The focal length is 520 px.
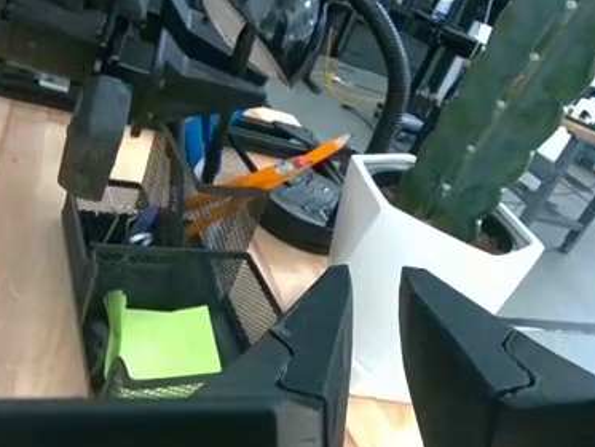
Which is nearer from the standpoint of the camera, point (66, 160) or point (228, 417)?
point (228, 417)

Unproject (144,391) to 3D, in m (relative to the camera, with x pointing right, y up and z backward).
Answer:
(-0.069, -0.076, -0.244)

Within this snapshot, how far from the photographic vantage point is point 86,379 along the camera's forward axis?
29.8 cm

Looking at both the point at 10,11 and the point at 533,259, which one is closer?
the point at 10,11

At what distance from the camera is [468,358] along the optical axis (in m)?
0.07

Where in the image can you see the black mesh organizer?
(246, 291)

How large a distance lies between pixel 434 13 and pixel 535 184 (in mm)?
1901

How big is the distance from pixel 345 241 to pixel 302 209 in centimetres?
16.8

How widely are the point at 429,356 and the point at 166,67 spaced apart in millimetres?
230

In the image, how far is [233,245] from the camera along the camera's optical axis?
1.193ft

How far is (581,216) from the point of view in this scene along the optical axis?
133.06 inches

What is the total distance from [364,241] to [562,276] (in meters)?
3.15

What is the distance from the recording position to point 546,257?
10.468ft

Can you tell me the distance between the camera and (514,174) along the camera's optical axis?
0.31 meters

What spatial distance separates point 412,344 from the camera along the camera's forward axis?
94mm

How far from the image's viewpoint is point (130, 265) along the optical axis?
0.33 metres

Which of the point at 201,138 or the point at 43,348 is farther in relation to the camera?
the point at 201,138

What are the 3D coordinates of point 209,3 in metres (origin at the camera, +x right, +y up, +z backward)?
(-0.073, 0.184, -0.433)
